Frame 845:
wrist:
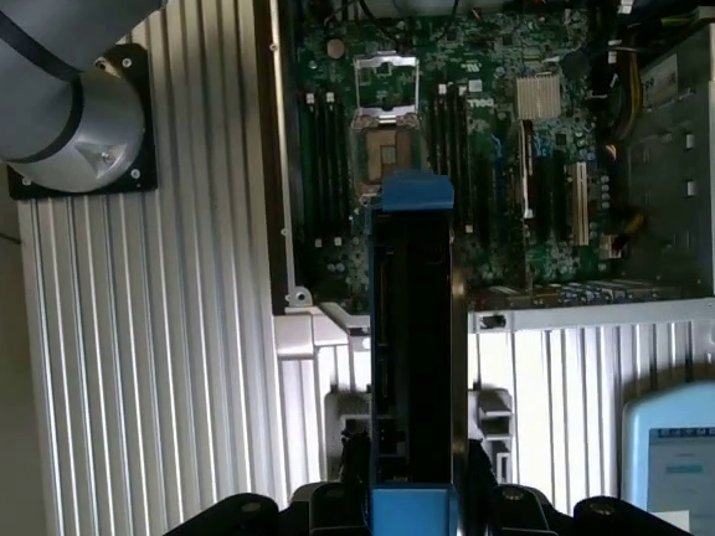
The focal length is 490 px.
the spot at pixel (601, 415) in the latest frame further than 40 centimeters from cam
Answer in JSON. {"result": true}
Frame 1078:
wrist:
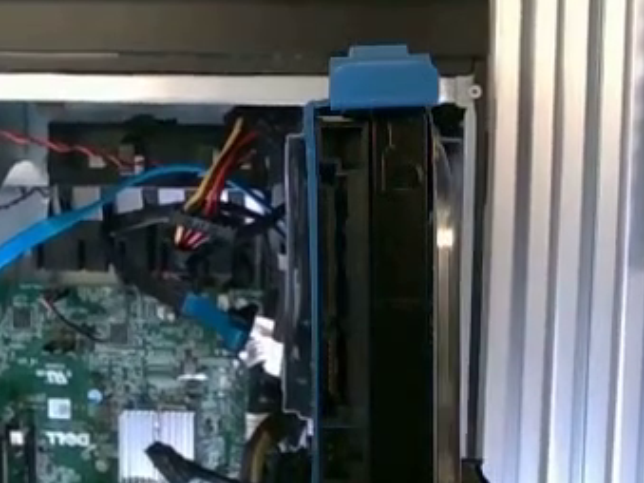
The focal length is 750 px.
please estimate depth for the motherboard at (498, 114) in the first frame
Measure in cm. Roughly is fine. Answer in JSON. {"result_cm": 51}
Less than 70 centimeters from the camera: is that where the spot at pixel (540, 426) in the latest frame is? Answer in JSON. {"result": true}
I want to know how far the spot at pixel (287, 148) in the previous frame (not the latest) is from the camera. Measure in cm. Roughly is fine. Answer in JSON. {"result_cm": 37}
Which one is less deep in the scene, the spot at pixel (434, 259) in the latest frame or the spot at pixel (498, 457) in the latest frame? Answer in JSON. {"result": "spot at pixel (434, 259) in the latest frame"}
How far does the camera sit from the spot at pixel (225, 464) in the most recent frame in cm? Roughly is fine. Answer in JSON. {"result_cm": 45}
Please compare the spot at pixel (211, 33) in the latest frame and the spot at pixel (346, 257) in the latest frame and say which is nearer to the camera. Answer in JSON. {"result": "spot at pixel (346, 257) in the latest frame"}
